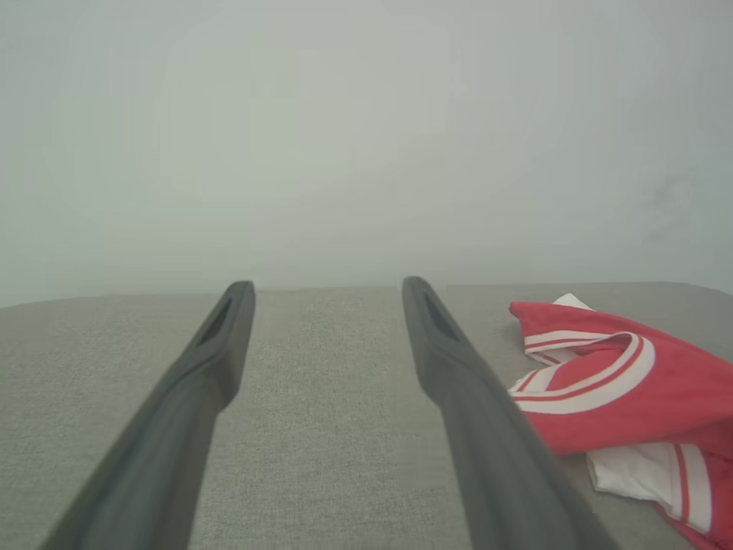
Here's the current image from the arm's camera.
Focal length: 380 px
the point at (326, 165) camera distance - 608 mm
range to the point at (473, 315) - 449 mm
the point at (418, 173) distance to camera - 641 mm
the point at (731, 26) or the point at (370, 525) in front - the point at (370, 525)
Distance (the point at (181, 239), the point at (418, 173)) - 419 mm
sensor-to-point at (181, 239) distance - 615 mm
